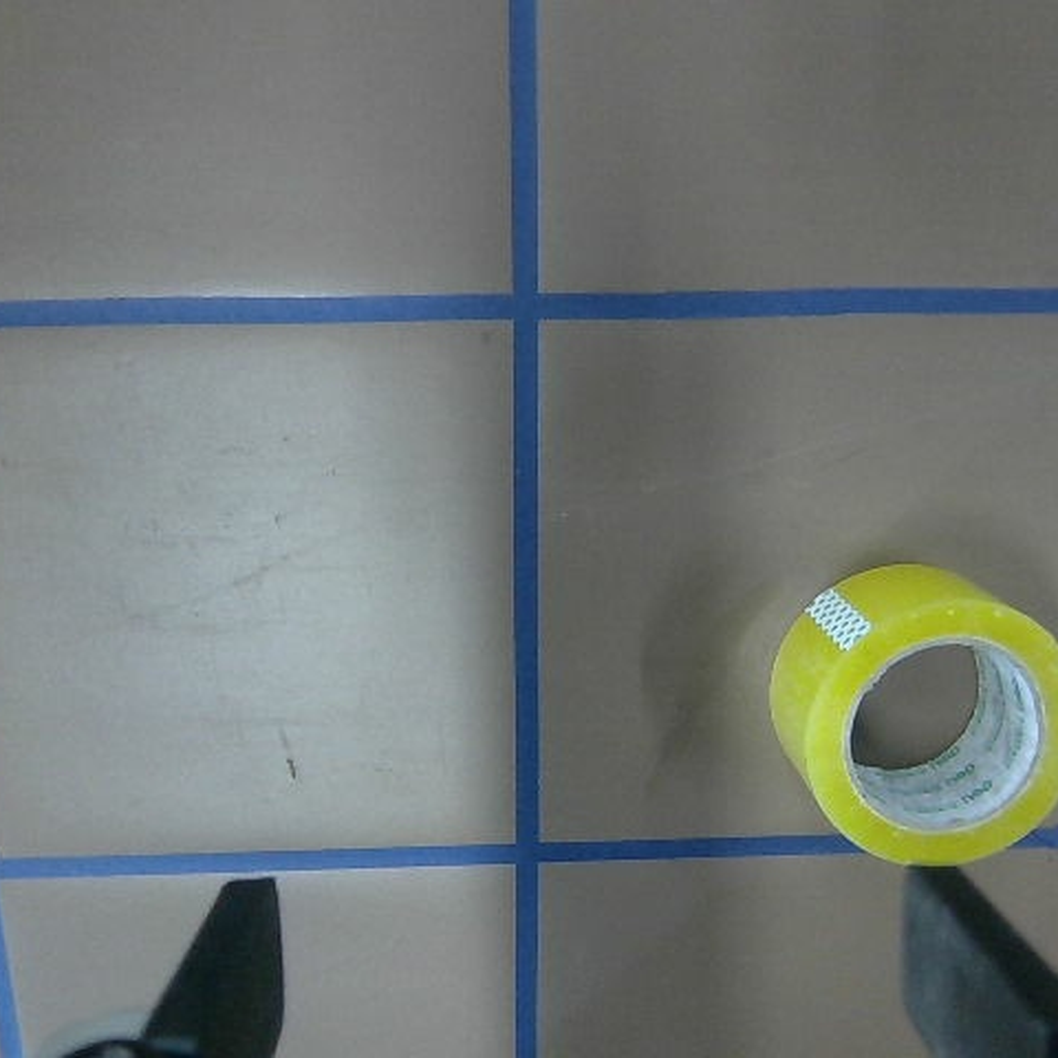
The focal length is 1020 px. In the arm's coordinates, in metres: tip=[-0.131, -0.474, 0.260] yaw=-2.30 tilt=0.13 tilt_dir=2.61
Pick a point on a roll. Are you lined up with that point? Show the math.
Roll: at (929, 739)
Going straight down, the gripper lands at: (516, 521)
Gap right in the image ≈ 0.182 m
Gap up in the image ≈ -0.103 m
Image right, in the arm's axes = (cos(yaw), sin(yaw)) = (cos(-2.30), sin(-2.30)) = (-0.666, -0.746)
Image up, in the arm's axes = (-sin(yaw), cos(yaw)) = (0.746, -0.666)
Move = gap right * image right + gap up * image up = 0.182 * (-0.666, -0.746) + (-0.103) * (0.746, -0.666) = (-0.198, -0.067) m
Target = tip + move = (-0.131, -0.474) + (-0.198, -0.067) = (-0.329, -0.541) m
Length of the move = sqrt((-0.198)^2 + (-0.067)^2) = 0.209 m
Lined up (within 0.02 m)? 0.209 >= 0.02, so no
